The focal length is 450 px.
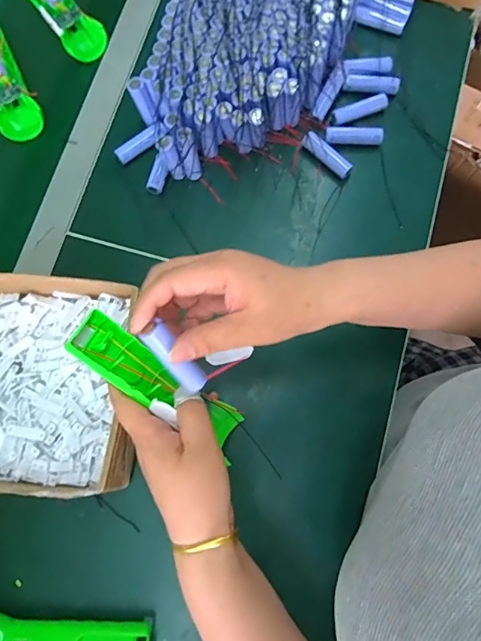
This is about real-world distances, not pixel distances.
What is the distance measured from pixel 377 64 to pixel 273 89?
154 mm

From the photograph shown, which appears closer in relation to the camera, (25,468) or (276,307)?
(276,307)

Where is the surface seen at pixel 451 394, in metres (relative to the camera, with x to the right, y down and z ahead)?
(0.141, 0.049, 0.303)

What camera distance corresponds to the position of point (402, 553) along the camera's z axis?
258 mm

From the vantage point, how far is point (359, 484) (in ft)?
1.514

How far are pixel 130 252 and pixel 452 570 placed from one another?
421 millimetres

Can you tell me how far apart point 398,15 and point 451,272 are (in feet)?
1.336

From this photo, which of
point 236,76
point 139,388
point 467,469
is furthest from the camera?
point 236,76

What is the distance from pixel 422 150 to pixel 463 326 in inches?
10.24

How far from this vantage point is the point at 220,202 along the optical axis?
0.521 meters

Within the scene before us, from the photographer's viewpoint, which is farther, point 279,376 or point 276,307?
point 279,376

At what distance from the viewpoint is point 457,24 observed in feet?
1.889

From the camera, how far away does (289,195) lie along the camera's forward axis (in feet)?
1.708

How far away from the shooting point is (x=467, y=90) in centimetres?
79.2

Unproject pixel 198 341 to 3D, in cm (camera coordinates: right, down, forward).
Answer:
(-2.9, 1.4, 30.9)

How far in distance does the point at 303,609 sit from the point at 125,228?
440 millimetres

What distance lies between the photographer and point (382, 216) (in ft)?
1.699

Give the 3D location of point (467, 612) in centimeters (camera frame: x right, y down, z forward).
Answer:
(10.7, 13.8, 21.4)

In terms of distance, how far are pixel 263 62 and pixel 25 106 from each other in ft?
0.969

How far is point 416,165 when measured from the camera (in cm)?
53.0

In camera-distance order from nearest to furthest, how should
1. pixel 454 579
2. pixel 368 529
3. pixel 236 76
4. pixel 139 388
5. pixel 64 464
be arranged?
pixel 454 579 → pixel 368 529 → pixel 139 388 → pixel 64 464 → pixel 236 76

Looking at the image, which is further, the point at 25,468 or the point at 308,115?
the point at 308,115

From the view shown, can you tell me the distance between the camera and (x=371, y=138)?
524 millimetres
